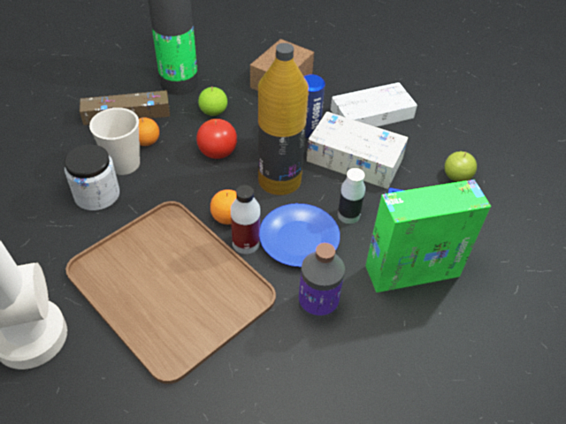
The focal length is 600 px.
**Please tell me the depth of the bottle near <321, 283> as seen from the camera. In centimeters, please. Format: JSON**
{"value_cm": 92.6}

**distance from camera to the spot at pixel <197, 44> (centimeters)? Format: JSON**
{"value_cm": 152.4}

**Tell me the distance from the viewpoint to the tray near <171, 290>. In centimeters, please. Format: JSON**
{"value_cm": 103.1}

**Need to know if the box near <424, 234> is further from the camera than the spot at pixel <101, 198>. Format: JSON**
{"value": false}

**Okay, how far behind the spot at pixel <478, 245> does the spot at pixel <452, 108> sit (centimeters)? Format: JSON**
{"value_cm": 26.5}

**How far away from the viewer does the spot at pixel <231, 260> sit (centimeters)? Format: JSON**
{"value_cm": 107.7}

